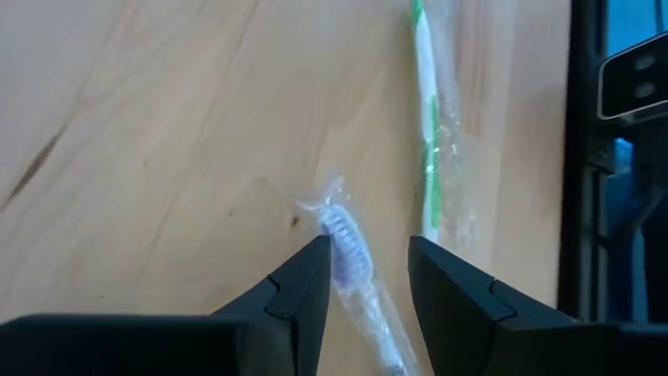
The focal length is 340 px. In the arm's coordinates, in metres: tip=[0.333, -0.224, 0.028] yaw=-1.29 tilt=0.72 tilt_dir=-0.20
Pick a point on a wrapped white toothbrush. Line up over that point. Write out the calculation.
Wrapped white toothbrush: pixel (351, 274)
Spot straight below the gripper: (340, 256)
Error right in the image ≈ 0.005 m
Error up in the image ≈ -0.007 m
Image right, in the arm's axes = (cos(yaw), sin(yaw)) = (cos(-1.29), sin(-1.29)) = (0.277, -0.961)
Image up, in the arm's axes = (-sin(yaw), cos(yaw)) = (0.961, 0.277)
Move = error right · image right + error up · image up = 0.005 · (0.277, -0.961) + (-0.007) · (0.961, 0.277) = (-0.005, -0.007) m
Goal = tip + move = (0.333, -0.224) + (-0.005, -0.007) = (0.328, -0.231) m
Distance to move = √((-0.005)² + (-0.007)²) = 0.009 m
Already lined up (within 0.02 m)? 0.009 < 0.02, so yes
